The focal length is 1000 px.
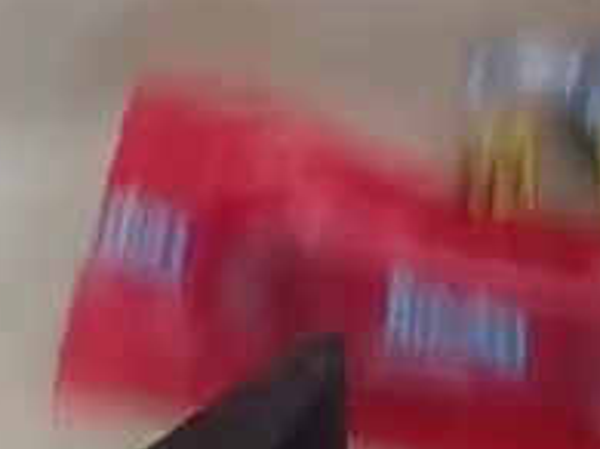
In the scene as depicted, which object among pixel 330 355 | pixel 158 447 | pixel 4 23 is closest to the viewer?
pixel 158 447

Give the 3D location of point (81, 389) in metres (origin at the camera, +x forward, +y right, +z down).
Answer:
(0.174, -0.036, 0.027)

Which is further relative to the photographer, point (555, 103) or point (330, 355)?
point (555, 103)

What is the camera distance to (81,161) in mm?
165

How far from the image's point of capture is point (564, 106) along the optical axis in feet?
0.535

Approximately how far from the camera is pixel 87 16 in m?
0.159

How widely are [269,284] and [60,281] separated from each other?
0.114 ft

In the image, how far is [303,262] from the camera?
16.2cm

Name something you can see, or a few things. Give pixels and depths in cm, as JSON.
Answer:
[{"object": "pink-red packet", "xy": [392, 327], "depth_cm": 16.6}]

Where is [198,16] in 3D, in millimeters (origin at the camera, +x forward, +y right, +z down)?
(159, -15, -32)

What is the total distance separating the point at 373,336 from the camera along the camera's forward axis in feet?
0.545

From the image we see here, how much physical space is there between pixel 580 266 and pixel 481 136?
2.8cm

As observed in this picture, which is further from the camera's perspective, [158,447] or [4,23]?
[4,23]

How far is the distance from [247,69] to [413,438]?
6.9 centimetres

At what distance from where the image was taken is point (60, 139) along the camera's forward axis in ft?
0.537

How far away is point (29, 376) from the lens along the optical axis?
0.175 m

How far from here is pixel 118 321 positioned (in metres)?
0.168
